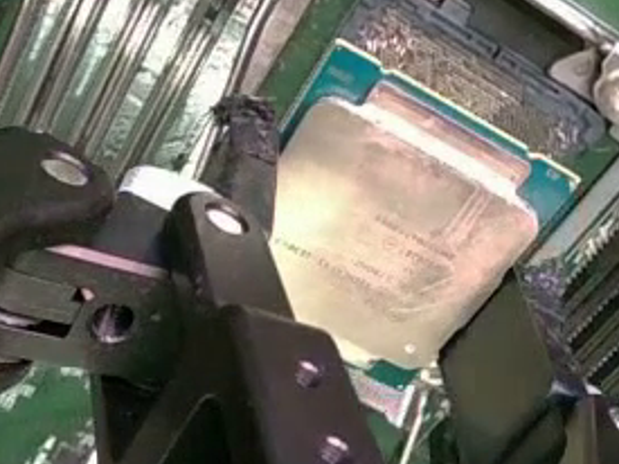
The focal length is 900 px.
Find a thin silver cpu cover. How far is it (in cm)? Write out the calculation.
Pixel: (399, 224)
Endpoints: (283, 162), (490, 294)
Size in the image = √((490 − 283)² + (294 − 162)²) = 246 px
Physical size ≈ 4.2 cm
Distance from the camera = focal length × physical size ÷ size in the image = 900 × 4.2 ÷ 246 = 15.4 cm
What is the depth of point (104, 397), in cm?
10.8
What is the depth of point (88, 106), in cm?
16.9
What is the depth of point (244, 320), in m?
0.089
